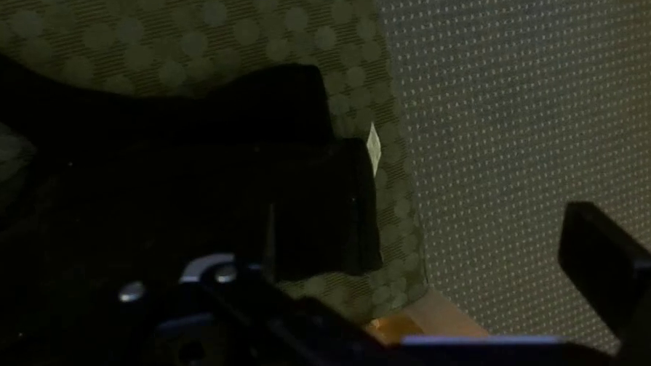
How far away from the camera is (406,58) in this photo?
1.083 m

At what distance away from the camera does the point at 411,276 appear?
378 millimetres

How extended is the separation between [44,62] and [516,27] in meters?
1.094

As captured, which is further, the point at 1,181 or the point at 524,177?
the point at 524,177

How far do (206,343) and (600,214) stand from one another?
10.9 cm

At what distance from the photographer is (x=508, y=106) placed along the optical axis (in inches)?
47.30

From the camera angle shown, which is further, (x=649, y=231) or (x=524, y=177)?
(x=649, y=231)

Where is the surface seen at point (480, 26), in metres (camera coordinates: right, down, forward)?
(0.328, -0.333, 1.128)

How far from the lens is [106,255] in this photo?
0.231 meters

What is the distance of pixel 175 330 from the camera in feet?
0.364

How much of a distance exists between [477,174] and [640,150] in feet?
1.629

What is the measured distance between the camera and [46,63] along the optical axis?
263 mm

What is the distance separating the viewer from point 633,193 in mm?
1404

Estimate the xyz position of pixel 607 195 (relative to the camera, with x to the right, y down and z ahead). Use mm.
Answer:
(722, 32, 1373)

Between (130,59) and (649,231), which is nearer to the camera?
(130,59)

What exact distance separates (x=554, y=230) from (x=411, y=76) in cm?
57.0

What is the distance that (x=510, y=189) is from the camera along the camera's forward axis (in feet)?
4.129
